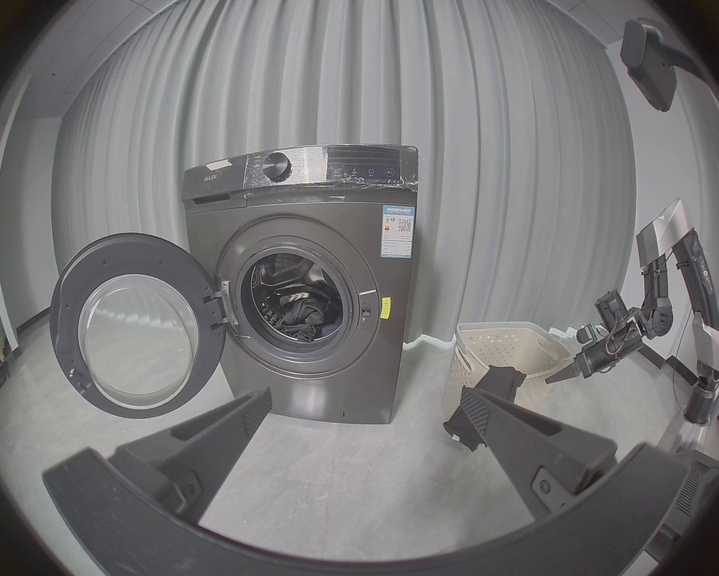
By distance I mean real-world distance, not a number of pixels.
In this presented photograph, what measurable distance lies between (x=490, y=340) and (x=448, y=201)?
0.694 m

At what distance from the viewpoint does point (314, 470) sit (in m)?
0.483

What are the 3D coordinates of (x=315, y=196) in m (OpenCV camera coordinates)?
(-0.093, -0.192, 0.399)

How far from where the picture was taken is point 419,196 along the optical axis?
34.40 inches

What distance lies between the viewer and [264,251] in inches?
17.79

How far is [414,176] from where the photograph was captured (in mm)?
370

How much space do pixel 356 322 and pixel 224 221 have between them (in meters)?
0.417

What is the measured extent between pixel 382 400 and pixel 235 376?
0.506 m

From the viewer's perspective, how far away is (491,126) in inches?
28.39

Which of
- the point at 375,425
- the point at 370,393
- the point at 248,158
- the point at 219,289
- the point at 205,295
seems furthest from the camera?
the point at 375,425

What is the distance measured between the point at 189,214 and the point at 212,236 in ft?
0.334

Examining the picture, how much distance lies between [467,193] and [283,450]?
1.313m

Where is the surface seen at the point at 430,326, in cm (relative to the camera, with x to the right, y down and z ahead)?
(42.5, 23.3, 116.2)

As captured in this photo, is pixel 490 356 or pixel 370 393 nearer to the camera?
pixel 370 393

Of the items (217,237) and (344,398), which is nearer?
(217,237)

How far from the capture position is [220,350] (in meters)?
0.487

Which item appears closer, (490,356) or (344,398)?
(344,398)

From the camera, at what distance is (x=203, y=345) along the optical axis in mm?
447

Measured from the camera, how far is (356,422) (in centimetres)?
63.8

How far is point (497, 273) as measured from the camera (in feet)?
3.338

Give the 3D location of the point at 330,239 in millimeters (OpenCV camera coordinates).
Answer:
(-64, -107, 440)

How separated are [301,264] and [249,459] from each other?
2.343ft

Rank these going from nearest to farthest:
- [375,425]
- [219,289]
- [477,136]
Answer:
[219,289]
[375,425]
[477,136]
